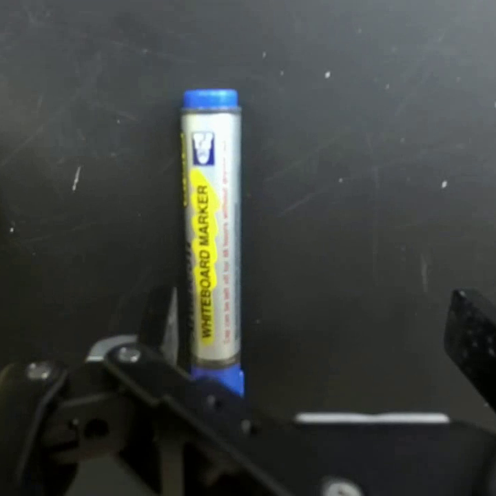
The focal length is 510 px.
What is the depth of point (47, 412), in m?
0.096
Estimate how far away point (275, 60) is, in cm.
16.5
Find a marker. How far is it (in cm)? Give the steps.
Position in the image: (210, 109)
Edge pixels: (186, 242), (239, 242)
Size in pixels = 239 - 186 = 53 px
Actual size ≈ 1.7 cm
Distance from the camera = focal length · actual size / size in pixels = 510 · 1.7 / 53 = 16.4 cm
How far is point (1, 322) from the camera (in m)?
0.187
